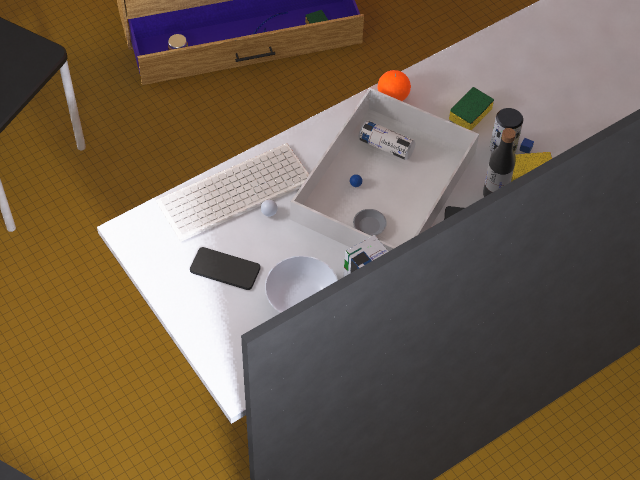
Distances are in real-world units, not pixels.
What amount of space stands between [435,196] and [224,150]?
4.319ft

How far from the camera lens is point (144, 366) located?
12.192ft

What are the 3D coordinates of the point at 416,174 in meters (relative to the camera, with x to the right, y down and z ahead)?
(0.236, -0.160, 3.053)

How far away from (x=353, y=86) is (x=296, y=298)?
1.645 m

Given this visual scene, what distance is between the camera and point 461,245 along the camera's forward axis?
2.461 m

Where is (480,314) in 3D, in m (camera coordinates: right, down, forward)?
(0.359, 0.167, 2.801)

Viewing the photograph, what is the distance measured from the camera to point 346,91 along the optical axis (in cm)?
432.9

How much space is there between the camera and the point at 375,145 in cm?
307.1

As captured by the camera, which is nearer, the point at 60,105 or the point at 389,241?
the point at 389,241

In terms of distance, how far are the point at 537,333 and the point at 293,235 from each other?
681 mm

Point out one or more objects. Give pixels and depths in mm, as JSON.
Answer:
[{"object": "can", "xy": [387, 140], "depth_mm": 3049}, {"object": "bottle", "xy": [501, 163], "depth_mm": 2892}]

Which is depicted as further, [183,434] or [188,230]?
[183,434]

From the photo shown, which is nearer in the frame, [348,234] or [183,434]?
[348,234]

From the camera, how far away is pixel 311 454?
9.233 feet

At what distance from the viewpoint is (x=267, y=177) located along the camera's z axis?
3021mm

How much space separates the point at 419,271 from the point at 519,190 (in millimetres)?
250

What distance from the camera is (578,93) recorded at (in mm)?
3213

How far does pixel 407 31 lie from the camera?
449.3 cm
